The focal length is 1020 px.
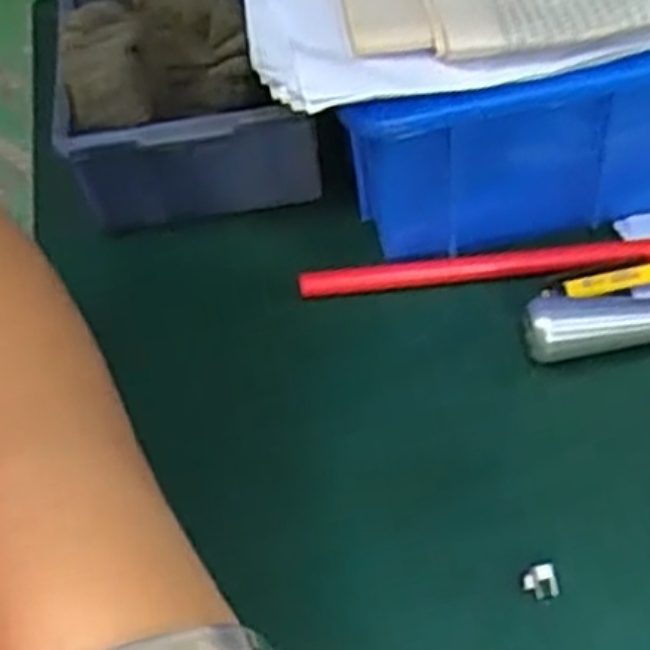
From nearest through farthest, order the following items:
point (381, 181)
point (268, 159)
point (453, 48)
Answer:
point (453, 48)
point (381, 181)
point (268, 159)

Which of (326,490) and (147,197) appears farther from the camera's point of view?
(147,197)

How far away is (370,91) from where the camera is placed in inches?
12.25

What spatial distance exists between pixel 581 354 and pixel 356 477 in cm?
8.9

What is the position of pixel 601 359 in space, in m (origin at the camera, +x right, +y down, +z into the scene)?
(0.097, 0.012, 0.351)

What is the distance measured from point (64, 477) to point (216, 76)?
24.0 centimetres

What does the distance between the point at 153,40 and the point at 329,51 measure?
0.12 metres

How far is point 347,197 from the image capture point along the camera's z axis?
0.41 m

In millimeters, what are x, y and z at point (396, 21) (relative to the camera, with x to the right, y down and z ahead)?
(22, -94, 321)

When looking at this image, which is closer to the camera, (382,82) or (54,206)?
(382,82)

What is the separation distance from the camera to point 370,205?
356 millimetres

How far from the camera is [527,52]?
1.018 feet

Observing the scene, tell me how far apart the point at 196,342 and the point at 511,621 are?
166 mm

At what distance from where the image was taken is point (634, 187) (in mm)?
374

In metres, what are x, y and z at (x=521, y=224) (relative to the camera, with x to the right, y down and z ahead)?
(0.073, -0.037, 0.377)

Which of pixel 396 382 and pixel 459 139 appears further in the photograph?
pixel 396 382

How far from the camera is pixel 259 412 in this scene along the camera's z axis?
0.38 metres

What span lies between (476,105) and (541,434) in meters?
0.11

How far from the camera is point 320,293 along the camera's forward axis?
38.2cm

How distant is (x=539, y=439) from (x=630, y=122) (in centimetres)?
10.9

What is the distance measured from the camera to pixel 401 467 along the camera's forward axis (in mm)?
346

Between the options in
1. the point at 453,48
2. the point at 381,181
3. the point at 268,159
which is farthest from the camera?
the point at 268,159

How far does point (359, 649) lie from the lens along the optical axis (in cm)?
30.9
